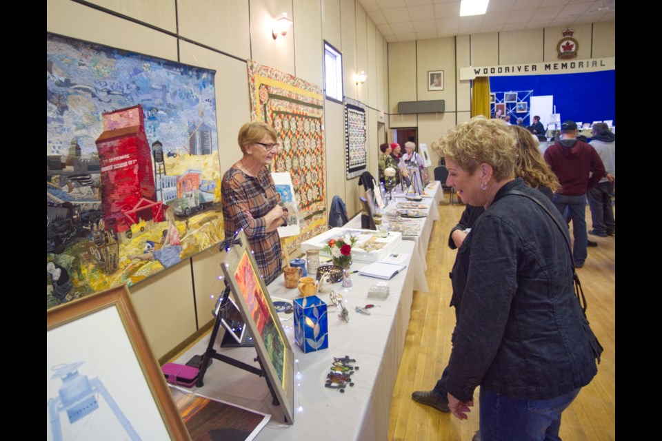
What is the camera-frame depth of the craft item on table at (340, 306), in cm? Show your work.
Opposite edges: (332, 289), (346, 322)
True size across the view ≈ 17.2 cm
Apparent size = sqrt((346 - 332)^2 + (322 - 289)^2) = 36 px
Focal length ≈ 400 px
Distance from the camera = focal length * true size / apparent size = 400 * 17.2 / 36 = 191.1 cm
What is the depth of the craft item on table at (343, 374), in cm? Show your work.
Opposite edges: (348, 355), (336, 389)
True size across the view ≈ 12.4 cm
Apparent size = sqrt((348 - 336)^2 + (389 - 355)^2) = 36 px
Distance from the camera = focal length * true size / apparent size = 400 * 12.4 / 36 = 137.8 cm
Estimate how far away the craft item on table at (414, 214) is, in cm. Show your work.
Opposite edges: (398, 213), (427, 214)
True size across the view ≈ 32.8 cm
Apparent size = sqrt((427 - 398)^2 + (214 - 213)^2) = 29 px
Distance from the camera = focal length * true size / apparent size = 400 * 32.8 / 29 = 452.4 cm
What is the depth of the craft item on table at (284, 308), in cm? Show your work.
Opposite edges: (274, 307), (293, 307)
True size across the view ≈ 8.8 cm
Apparent size = 293 - 274 = 19 px
Distance from the camera = focal length * true size / apparent size = 400 * 8.8 / 19 = 185.3 cm
